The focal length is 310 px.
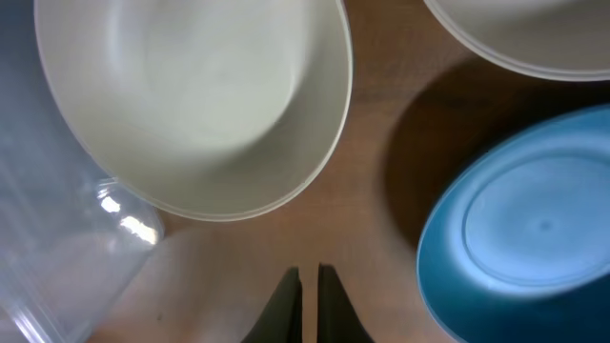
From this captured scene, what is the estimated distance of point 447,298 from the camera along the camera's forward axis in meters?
0.239

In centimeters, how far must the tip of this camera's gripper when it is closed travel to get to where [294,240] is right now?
18.6

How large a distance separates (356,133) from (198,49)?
0.133m

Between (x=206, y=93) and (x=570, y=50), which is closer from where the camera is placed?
(x=570, y=50)

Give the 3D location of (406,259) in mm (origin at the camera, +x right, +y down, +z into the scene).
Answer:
(90, 77, 266)

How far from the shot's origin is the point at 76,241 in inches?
12.72

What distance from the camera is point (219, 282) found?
0.315 m

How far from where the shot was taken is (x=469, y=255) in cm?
24.7

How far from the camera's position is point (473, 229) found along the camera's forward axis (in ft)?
0.782

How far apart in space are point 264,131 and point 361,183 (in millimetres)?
87

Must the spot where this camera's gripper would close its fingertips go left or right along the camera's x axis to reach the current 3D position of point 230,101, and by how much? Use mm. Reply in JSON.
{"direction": "left", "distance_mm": 55}

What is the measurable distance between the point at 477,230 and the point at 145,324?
1.220 feet

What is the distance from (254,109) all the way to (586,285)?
0.291 m

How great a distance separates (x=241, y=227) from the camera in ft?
0.930

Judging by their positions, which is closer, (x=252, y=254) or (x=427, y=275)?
(x=427, y=275)

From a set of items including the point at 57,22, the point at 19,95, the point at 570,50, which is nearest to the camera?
the point at 570,50

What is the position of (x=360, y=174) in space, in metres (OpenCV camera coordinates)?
(0.046, 0.003, 0.243)

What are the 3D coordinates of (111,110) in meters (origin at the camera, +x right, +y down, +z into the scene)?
(-0.144, -0.045, 0.232)

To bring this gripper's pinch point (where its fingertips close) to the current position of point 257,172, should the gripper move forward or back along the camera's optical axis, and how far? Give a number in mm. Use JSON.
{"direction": "forward", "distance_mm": 143}

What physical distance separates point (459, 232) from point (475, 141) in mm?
72

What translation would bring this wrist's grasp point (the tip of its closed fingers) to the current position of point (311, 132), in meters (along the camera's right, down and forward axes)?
(0.007, -0.062, 0.125)

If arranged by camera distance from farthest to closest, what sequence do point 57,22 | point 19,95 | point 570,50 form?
1. point 19,95
2. point 57,22
3. point 570,50

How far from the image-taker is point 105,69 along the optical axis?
0.227 m

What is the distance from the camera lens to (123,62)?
0.766 feet

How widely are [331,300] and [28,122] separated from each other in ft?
1.110

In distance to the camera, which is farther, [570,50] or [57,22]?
[57,22]

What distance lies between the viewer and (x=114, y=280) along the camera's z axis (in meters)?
0.340
